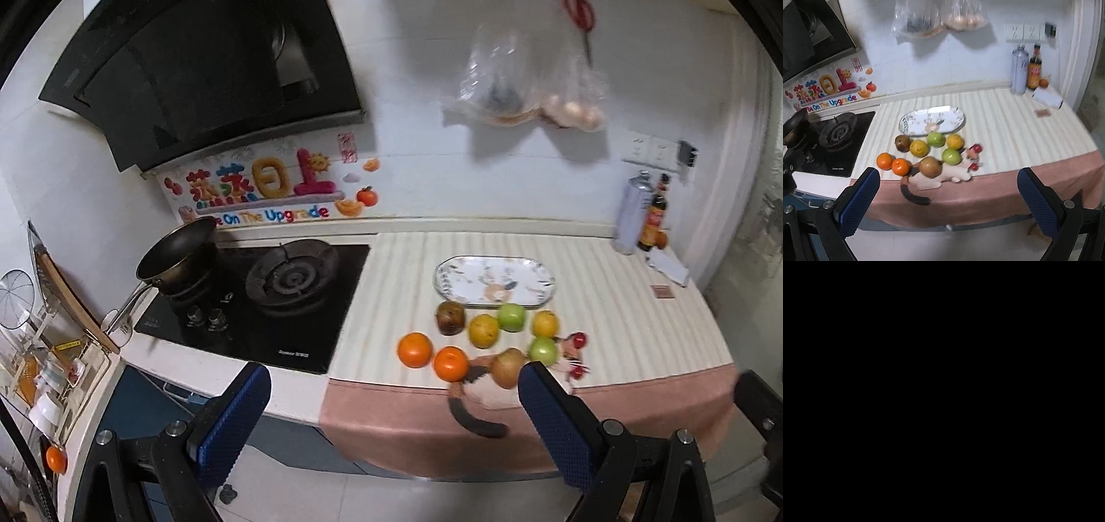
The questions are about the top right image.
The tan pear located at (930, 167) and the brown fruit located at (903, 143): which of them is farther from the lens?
the brown fruit

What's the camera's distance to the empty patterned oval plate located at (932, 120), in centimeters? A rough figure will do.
71 centimeters.

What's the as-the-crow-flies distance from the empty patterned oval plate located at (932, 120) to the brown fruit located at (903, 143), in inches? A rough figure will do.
7 inches

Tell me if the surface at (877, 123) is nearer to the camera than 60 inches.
Yes

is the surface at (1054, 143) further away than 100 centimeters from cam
No

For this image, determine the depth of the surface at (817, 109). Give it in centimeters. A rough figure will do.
Roughly 92 centimeters from the viewpoint.

